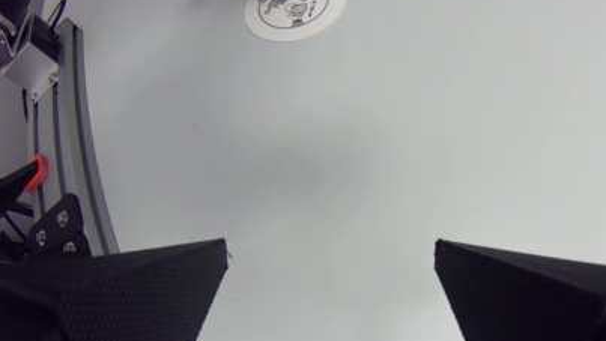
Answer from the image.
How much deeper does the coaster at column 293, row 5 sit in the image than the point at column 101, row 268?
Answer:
About 244 millimetres.
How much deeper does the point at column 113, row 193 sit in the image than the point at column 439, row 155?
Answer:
About 58 millimetres.
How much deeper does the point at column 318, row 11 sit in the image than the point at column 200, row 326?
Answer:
About 203 millimetres.
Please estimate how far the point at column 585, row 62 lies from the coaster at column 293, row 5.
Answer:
About 288 millimetres.
